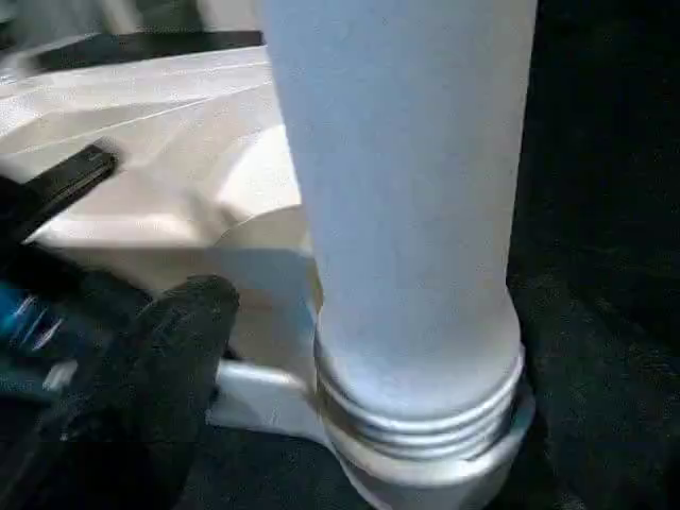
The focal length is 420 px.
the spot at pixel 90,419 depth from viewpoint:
5.6 cm
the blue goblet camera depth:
not visible
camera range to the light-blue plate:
not visible
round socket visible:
Y
